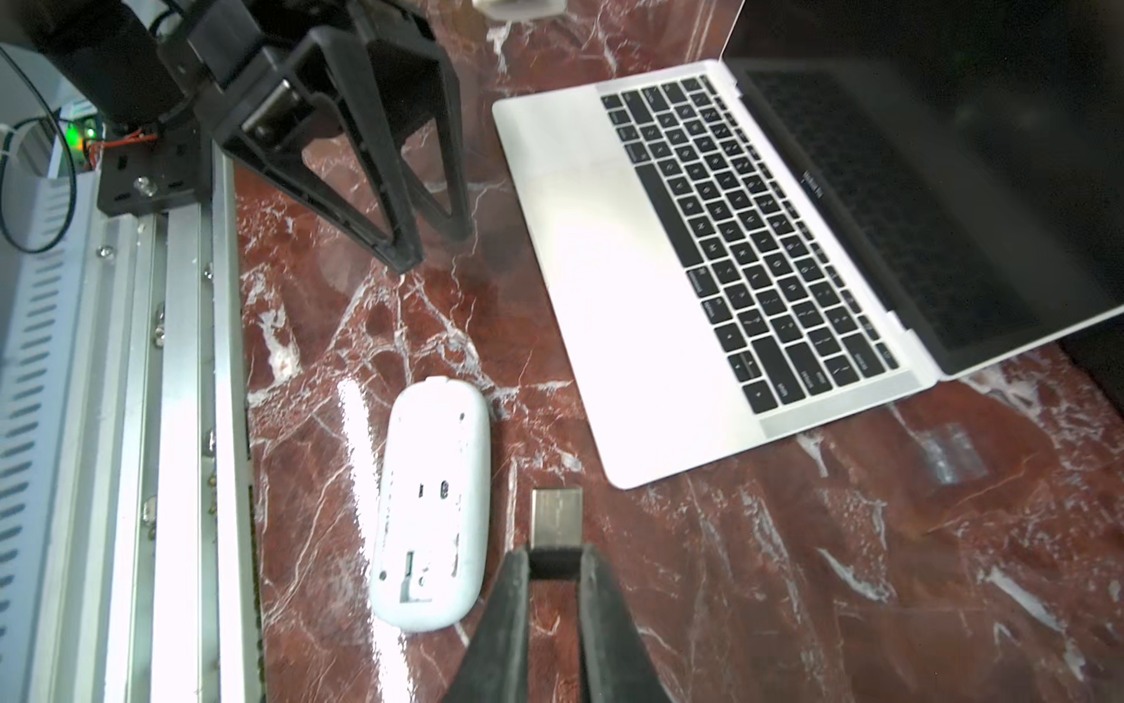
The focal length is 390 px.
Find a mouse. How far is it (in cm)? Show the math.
Pixel: (435, 481)
Edges: (379, 499), (488, 510)
Apparent size = √((488 − 379)² + (510 − 499)²) = 110 px
True size ≈ 5.4 cm
Depth = focal length × true size ÷ apparent size = 390 × 5.4 ÷ 110 = 19.1 cm
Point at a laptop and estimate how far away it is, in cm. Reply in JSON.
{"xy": [821, 221], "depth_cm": 28.5}
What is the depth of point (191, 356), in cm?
24.7
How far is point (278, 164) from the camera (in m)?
0.155
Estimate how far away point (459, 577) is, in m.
0.180
